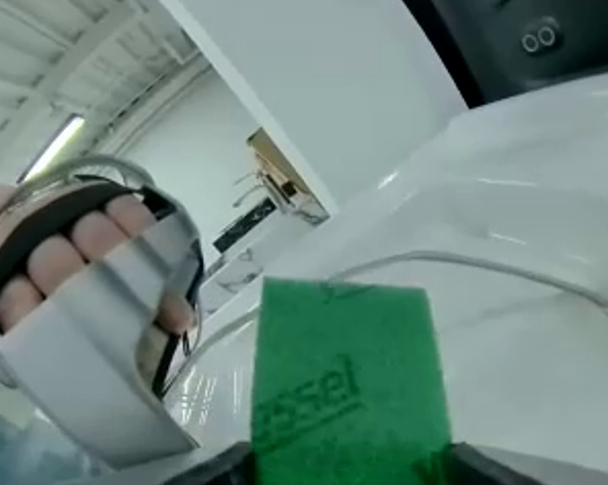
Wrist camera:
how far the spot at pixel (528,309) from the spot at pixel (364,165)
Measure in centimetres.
28.9

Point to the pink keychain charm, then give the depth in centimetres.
Not found.

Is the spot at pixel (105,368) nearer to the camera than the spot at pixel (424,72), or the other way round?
spot at pixel (105,368)

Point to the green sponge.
(342,459)

